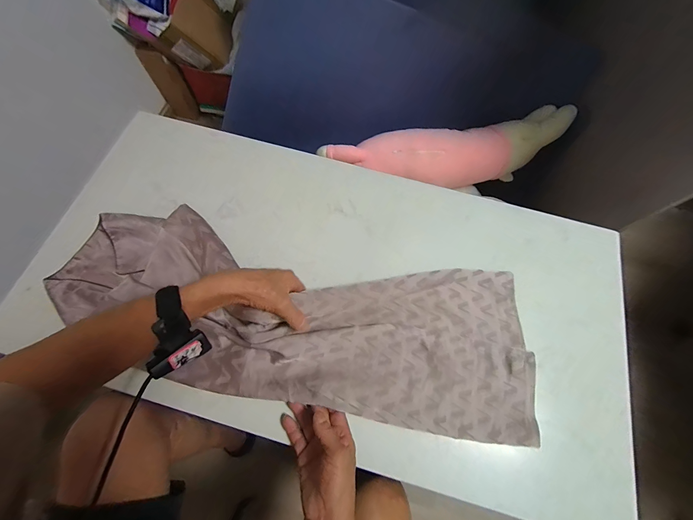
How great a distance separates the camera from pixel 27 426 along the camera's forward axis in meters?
0.244

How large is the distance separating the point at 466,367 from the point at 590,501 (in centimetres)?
21.8

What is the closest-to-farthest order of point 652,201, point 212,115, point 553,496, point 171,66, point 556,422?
point 553,496
point 556,422
point 652,201
point 171,66
point 212,115

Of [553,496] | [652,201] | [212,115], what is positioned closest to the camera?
[553,496]

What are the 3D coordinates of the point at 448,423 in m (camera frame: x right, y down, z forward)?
(0.147, 0.236, 0.429)

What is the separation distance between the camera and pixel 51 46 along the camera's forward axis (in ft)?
1.240

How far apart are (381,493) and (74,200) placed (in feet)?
2.283

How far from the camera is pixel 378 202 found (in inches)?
21.80

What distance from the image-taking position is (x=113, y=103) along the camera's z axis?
52.3 cm

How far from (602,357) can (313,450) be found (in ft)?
1.511

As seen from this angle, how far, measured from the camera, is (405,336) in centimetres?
46.4

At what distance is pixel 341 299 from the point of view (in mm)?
454

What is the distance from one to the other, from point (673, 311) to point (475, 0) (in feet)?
4.067

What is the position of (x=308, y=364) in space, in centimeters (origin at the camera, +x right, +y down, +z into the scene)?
(-5.8, 15.8, 45.2)

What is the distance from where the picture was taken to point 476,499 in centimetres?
39.8

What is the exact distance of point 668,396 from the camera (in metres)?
0.935

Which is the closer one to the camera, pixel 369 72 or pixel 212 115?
pixel 369 72

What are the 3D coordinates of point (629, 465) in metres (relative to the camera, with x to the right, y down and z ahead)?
(0.390, 0.284, 0.410)

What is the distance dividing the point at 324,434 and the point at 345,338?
0.131m

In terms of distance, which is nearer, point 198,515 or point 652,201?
point 652,201

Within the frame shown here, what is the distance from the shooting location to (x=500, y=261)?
54.0cm

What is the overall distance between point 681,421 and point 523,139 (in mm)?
960

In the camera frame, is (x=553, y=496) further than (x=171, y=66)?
No
